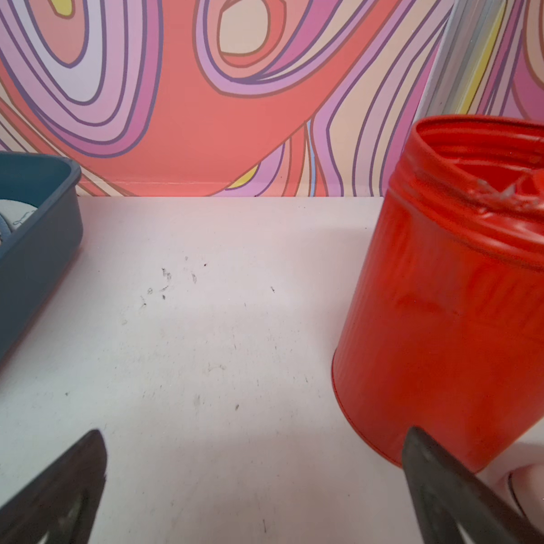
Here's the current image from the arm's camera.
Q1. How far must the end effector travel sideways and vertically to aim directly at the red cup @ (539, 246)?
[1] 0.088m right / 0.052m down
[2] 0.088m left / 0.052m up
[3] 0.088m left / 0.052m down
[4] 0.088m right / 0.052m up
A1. [4]

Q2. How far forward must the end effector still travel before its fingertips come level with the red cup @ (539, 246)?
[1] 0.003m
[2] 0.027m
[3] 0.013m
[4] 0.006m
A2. [2]

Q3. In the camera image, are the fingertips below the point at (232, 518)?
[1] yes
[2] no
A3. [2]

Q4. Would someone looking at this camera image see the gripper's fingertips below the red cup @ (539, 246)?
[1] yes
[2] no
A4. [1]

